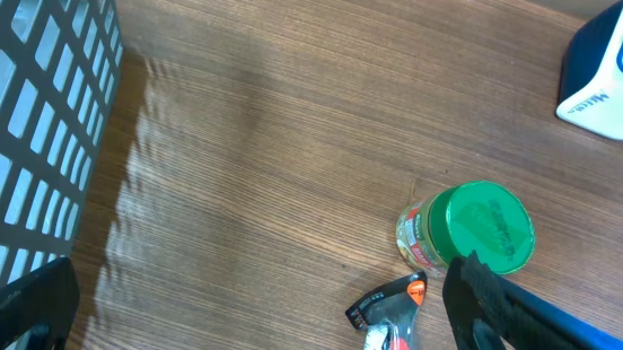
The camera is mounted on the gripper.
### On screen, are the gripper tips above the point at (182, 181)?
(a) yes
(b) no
(b) no

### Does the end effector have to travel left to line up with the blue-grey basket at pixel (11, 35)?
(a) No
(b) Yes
(b) Yes

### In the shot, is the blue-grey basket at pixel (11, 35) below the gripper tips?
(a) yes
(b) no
(b) no

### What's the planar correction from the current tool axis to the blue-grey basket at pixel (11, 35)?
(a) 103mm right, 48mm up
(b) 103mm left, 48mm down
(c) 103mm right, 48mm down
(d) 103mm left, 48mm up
(d) 103mm left, 48mm up

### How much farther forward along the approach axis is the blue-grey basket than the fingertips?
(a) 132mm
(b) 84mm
(b) 84mm

